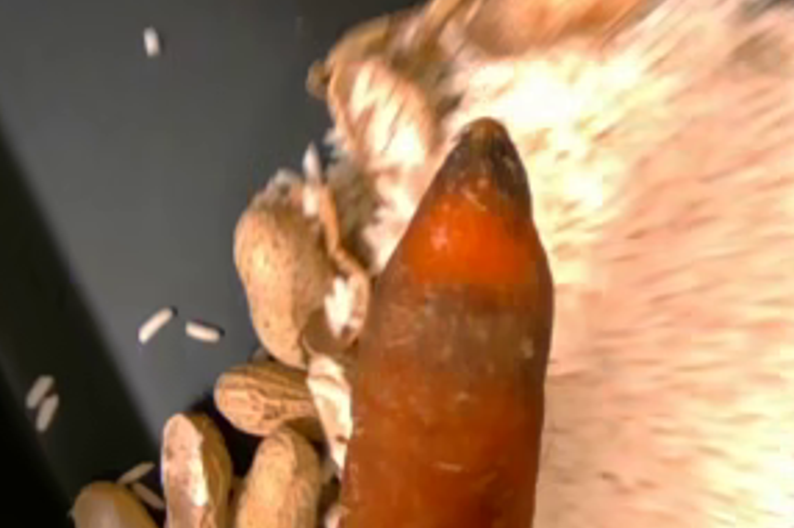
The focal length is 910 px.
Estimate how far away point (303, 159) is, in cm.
13.6
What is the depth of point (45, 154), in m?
0.140
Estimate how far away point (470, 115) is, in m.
0.127
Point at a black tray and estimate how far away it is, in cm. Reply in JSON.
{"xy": [81, 151], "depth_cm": 14.0}
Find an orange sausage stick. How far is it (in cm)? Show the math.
Position in the image: (453, 351)
Edge pixels: (350, 451), (535, 466)
Span in the image = sqrt((535 - 350)^2 + (466 - 451)^2) = 186 px
Physical span: about 1.8 cm
Depth = focal length * physical span / span in the image = 910 * 1.8 / 186 = 8.8 cm
